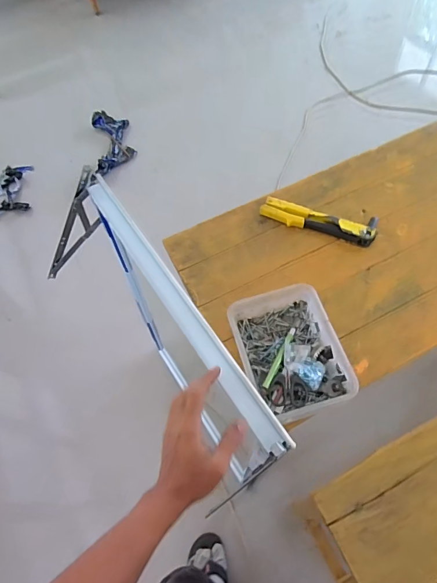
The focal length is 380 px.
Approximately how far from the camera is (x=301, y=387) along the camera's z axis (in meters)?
0.63

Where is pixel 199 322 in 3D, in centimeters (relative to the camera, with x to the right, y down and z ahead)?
(-3.0, 4.8, 58.5)

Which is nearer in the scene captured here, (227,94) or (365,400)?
(365,400)

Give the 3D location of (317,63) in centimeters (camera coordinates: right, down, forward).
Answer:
(60.9, -140.5, 232.0)

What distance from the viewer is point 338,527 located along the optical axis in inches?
21.58

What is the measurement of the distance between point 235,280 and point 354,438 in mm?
960

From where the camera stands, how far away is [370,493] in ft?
1.87

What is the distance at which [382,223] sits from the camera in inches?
32.67

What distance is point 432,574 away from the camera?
0.52 meters

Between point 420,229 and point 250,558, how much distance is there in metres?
1.02

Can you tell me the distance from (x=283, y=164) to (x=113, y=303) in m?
1.25

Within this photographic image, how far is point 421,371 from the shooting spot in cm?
146.5

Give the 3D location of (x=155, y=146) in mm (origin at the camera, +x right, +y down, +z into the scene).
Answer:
(-346, -795, 2070)

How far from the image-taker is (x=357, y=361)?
68.9cm

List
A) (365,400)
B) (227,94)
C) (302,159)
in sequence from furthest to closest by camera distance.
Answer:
(227,94)
(302,159)
(365,400)

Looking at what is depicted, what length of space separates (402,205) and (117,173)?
1.51 m

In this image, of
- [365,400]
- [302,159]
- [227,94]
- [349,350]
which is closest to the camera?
[349,350]

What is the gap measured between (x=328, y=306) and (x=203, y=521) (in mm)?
831

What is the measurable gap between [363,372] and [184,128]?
1878 millimetres

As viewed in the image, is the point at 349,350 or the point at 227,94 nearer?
the point at 349,350

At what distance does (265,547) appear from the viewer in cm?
112.3

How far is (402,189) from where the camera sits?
86.7cm

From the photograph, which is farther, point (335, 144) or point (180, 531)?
point (335, 144)
